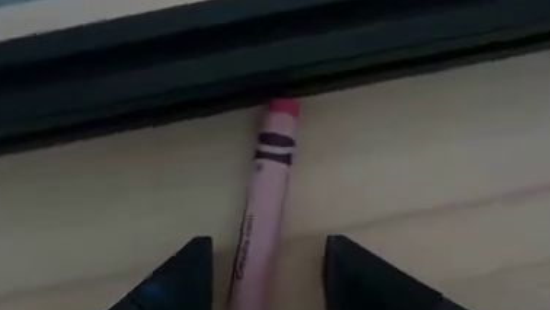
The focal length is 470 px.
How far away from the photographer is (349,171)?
0.114 m

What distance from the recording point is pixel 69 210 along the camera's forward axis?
0.352ft

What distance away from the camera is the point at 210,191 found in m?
0.111

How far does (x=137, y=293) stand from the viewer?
0.235 ft

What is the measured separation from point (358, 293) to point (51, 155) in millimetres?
77

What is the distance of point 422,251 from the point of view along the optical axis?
0.364ft

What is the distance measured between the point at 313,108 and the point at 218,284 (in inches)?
1.87

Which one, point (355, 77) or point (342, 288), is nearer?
point (342, 288)

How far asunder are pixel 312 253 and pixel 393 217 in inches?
0.82

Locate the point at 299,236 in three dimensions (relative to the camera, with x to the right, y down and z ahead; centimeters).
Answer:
(0.5, 1.9, 11.0)

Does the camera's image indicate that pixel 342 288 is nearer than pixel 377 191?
Yes

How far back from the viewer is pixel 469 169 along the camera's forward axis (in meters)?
0.116

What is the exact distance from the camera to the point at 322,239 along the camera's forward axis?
0.110 m

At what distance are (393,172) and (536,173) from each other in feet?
0.108

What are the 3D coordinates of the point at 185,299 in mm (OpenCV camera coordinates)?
(-14, 23, 72)

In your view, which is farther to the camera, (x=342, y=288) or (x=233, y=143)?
(x=233, y=143)

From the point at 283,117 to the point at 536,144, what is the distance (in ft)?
0.198

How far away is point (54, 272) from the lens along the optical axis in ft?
0.342

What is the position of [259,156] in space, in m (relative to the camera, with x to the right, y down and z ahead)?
(-0.004, 0.000, 0.108)

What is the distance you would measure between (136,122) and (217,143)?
20 mm

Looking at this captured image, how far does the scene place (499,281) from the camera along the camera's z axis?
110 mm
